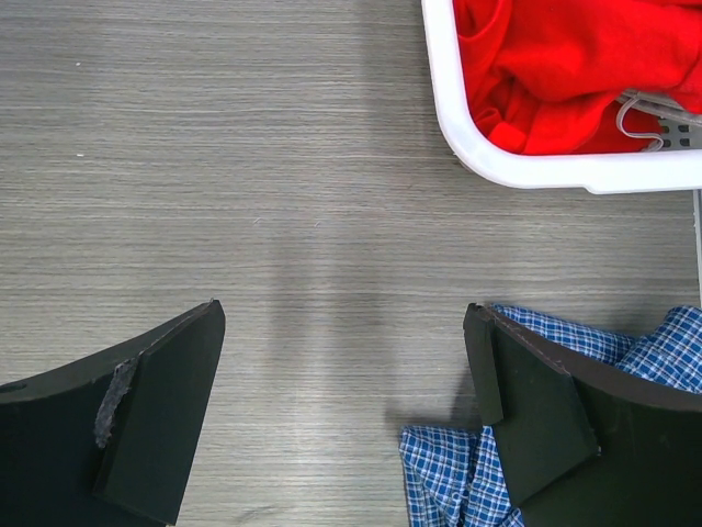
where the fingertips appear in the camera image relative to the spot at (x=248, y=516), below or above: Above
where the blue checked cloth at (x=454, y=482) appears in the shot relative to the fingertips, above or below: Below
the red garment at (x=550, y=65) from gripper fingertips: 152 millimeters
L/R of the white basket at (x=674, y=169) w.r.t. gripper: Right
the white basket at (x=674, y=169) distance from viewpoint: 182 millimeters
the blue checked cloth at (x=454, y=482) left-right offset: Right 57 millimeters
